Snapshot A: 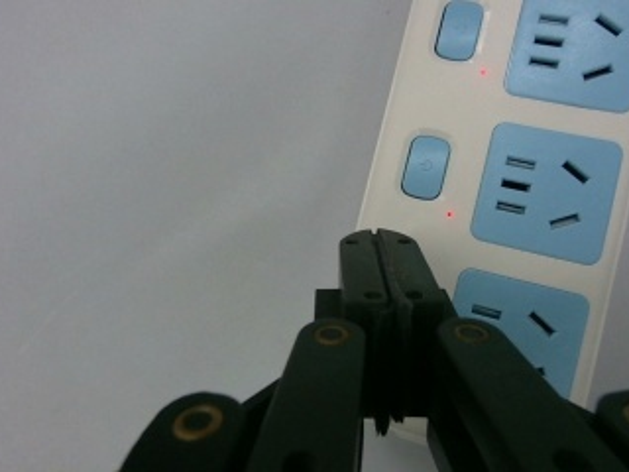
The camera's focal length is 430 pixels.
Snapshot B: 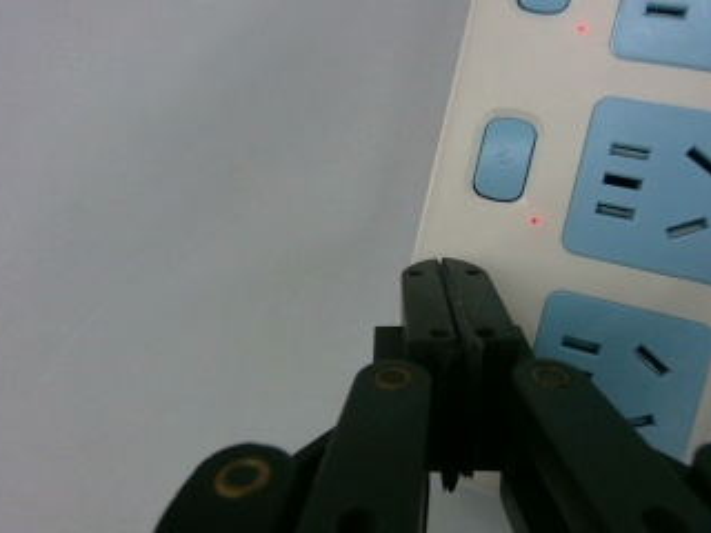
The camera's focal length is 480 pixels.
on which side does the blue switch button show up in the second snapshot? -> right
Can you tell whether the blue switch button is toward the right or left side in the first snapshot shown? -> right
